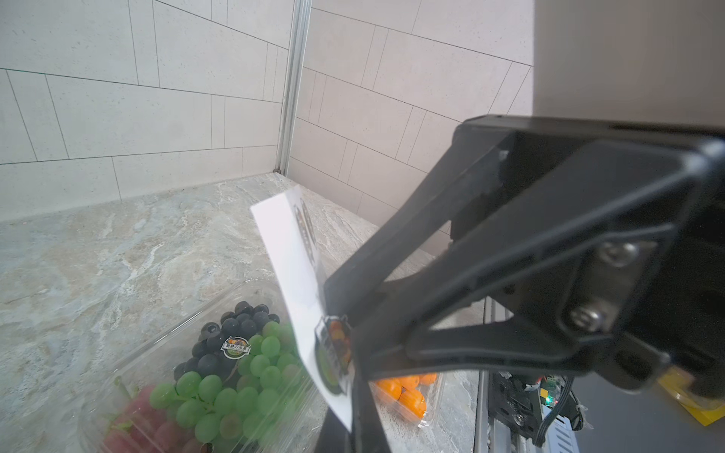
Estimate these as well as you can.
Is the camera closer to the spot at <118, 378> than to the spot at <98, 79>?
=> yes
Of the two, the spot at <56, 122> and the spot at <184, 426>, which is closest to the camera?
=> The spot at <184, 426> is nearer.
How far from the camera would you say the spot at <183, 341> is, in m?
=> I'd say 0.305 m.
